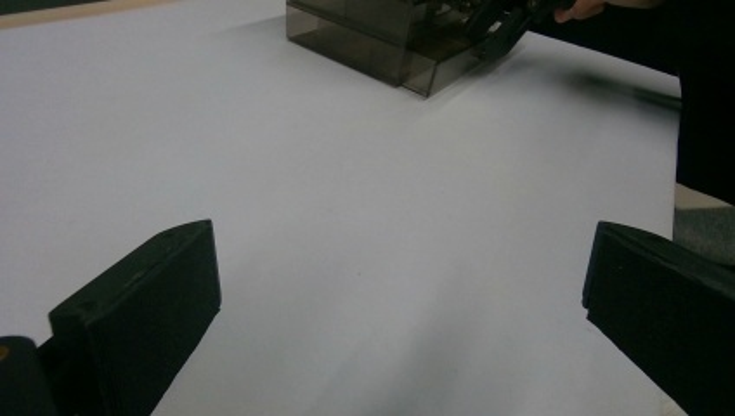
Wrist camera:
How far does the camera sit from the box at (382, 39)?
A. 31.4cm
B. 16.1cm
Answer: A
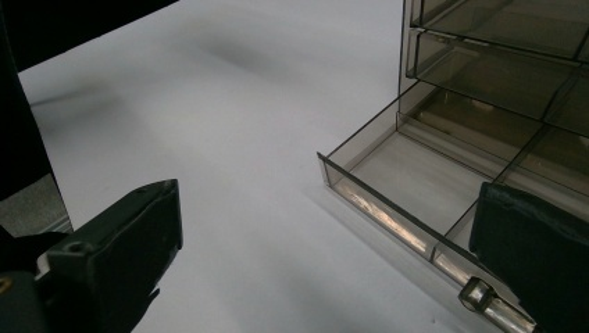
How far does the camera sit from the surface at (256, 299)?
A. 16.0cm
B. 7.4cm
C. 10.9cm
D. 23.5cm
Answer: A
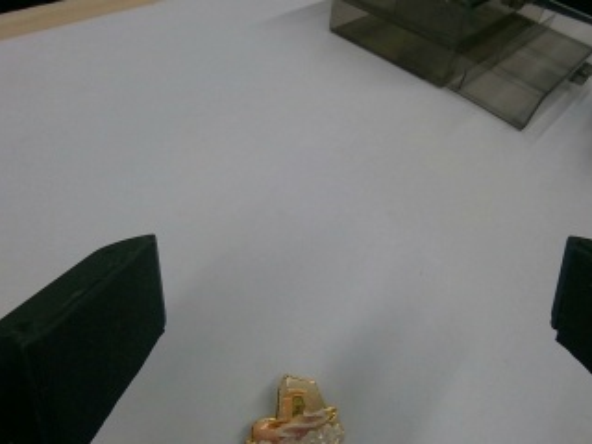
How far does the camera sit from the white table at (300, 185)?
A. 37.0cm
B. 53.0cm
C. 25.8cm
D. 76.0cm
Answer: C
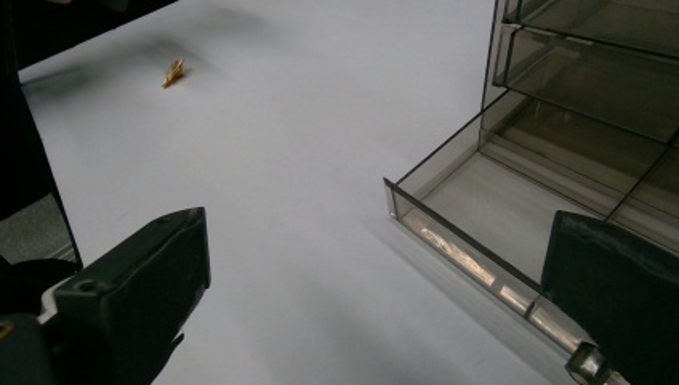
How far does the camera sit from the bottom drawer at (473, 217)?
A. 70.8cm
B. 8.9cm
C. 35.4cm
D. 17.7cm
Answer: D
